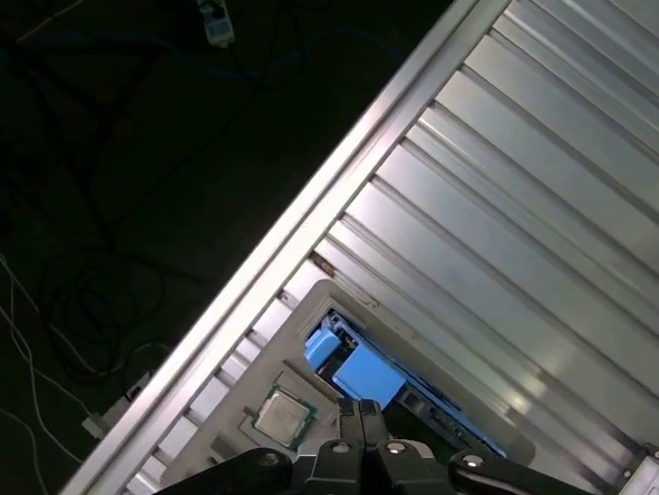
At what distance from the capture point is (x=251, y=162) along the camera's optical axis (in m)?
1.187

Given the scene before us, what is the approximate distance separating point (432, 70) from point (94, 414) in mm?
1220

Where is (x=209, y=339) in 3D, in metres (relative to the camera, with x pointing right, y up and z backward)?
(-0.096, -0.074, -0.351)

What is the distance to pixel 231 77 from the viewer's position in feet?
3.926

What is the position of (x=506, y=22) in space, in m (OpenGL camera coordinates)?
(0.148, 0.188, -0.366)

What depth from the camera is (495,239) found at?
0.357 m

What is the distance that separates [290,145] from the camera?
1190 millimetres

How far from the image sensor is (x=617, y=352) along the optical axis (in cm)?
35.2

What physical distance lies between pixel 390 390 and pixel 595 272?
0.254 meters

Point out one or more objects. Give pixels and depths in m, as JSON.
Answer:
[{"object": "grey holder tray", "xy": [307, 312], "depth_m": 0.343}, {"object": "square processor chip", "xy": [284, 415], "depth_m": 0.327}, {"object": "disk", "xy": [352, 369], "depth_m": 0.194}]

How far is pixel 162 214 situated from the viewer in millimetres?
1180

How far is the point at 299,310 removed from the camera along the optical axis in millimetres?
345

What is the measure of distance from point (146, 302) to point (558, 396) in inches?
41.92

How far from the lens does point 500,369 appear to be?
352mm

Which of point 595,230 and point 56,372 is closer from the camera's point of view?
point 595,230

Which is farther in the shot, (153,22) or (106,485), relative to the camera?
(153,22)

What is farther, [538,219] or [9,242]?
[9,242]

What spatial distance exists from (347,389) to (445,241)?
19.8cm
